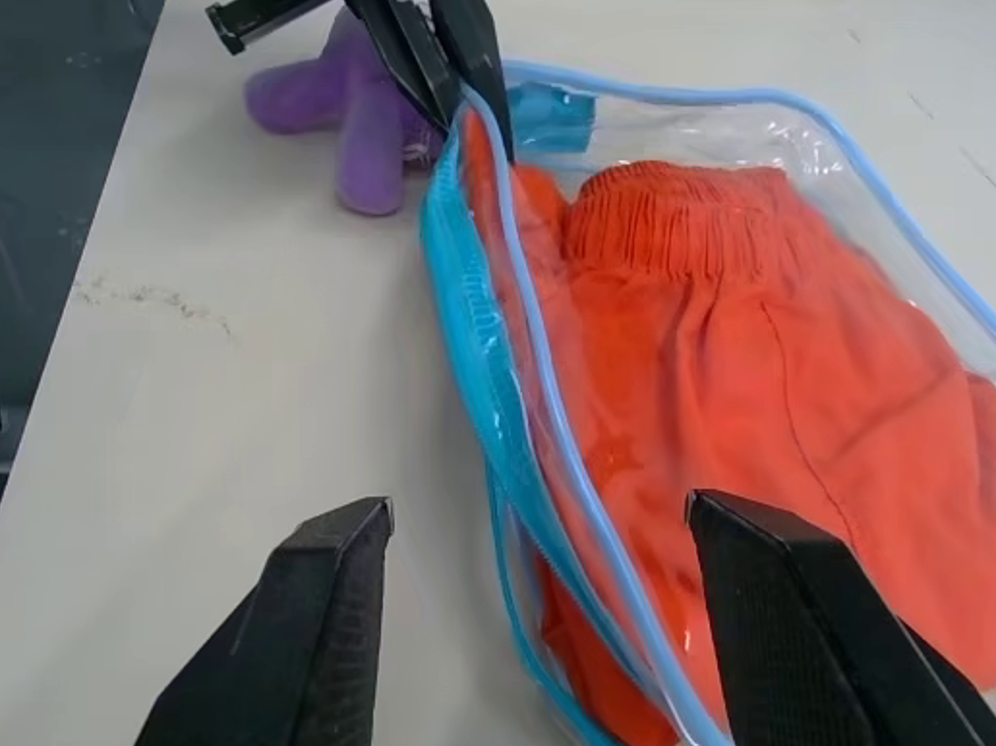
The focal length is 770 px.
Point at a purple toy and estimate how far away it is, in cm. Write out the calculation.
Location: (356, 136)
Endpoints: (301, 63), (402, 200)
Apparent span = sqrt((402 - 301)^2 + (200 - 63)^2) = 170 px
True span: about 6.5 cm
Depth = focal length * true span / apparent span = 770 * 6.5 / 170 = 29.4 cm
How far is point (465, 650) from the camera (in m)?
0.187
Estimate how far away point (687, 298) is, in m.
0.229
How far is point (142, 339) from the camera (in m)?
0.243
